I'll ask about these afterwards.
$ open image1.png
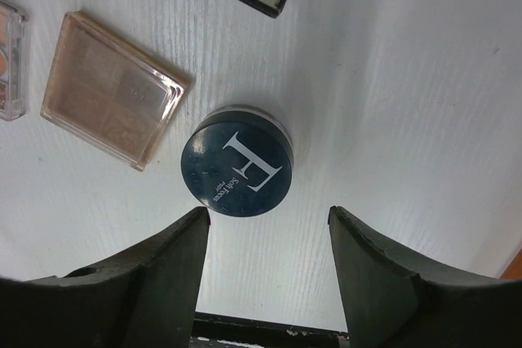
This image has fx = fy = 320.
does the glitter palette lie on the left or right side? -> left
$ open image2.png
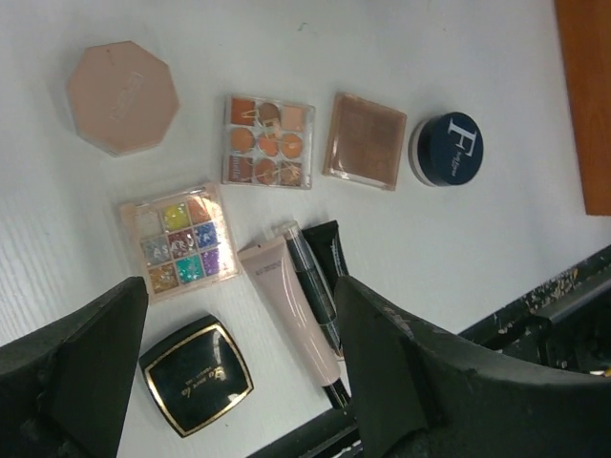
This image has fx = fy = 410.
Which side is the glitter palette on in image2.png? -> left
